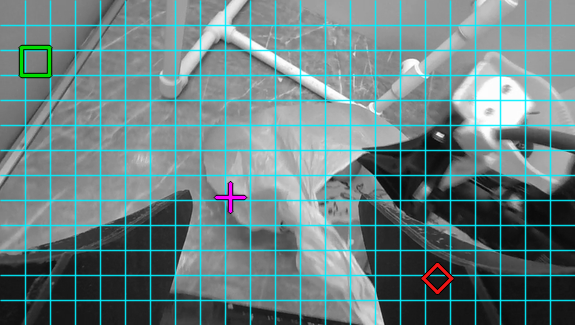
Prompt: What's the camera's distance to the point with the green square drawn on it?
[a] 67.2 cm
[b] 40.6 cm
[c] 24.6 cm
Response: b

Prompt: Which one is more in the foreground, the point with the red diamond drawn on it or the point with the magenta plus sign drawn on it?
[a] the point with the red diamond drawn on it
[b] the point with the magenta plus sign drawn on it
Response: a

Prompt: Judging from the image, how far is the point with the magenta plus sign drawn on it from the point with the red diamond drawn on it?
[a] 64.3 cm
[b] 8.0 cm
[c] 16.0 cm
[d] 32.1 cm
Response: d

